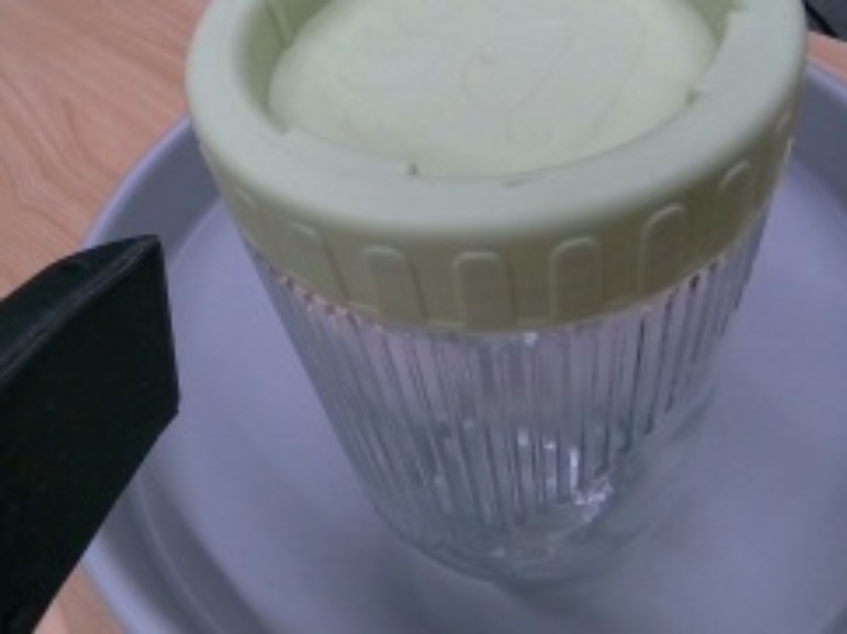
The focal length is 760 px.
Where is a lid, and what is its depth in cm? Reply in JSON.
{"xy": [498, 64], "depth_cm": 10.4}
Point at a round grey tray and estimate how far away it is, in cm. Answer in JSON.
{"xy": [817, 541], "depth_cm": 18.0}
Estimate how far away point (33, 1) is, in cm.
43.6
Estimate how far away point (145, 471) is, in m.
0.20
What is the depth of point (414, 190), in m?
0.08
